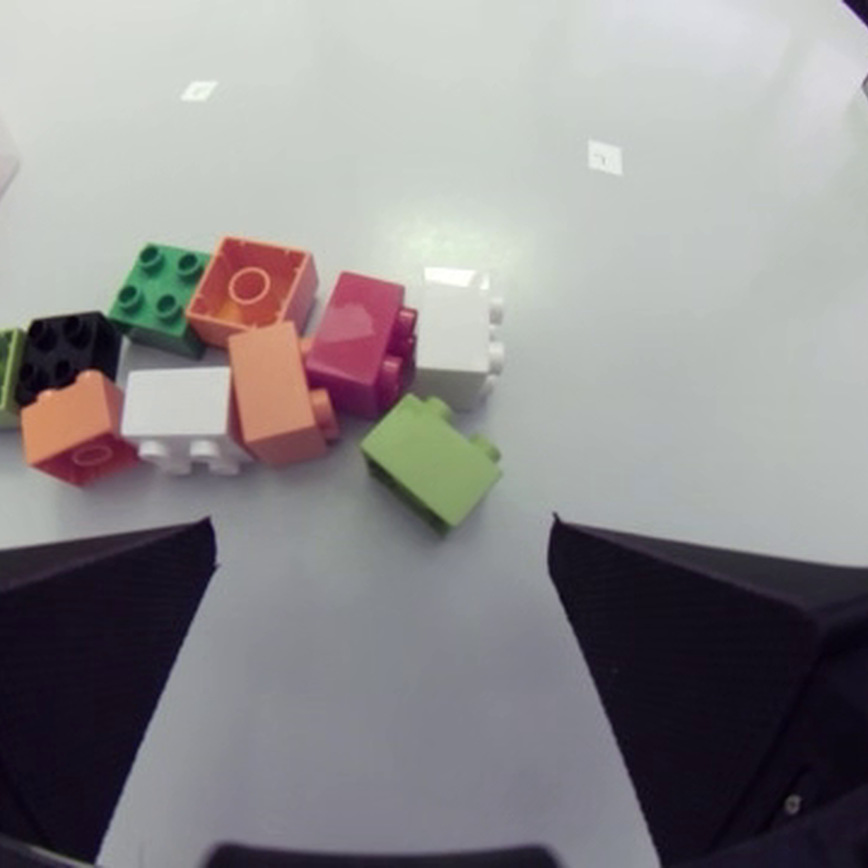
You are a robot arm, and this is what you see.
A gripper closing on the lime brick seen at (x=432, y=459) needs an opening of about 2.2 cm.
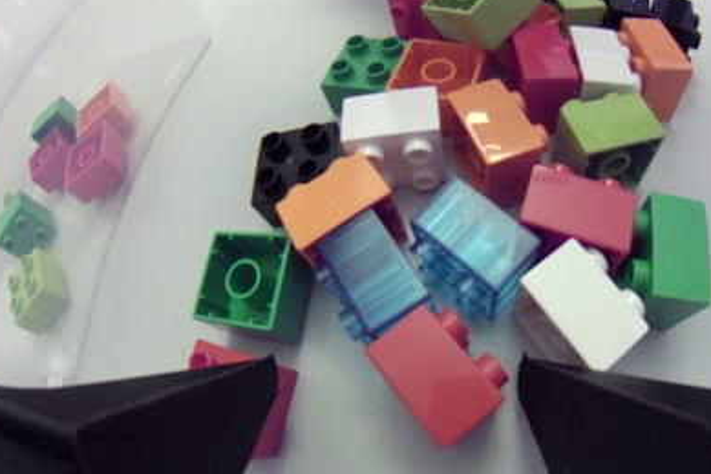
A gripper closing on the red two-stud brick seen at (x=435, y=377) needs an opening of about 1.9 cm.
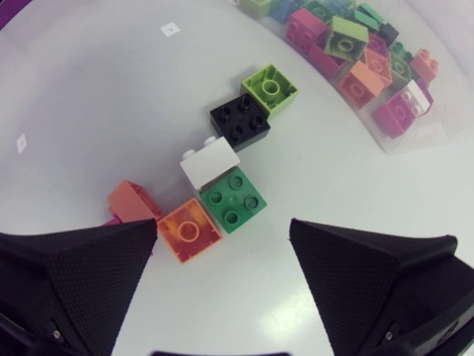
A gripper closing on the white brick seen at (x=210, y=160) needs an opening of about 1.9 cm.
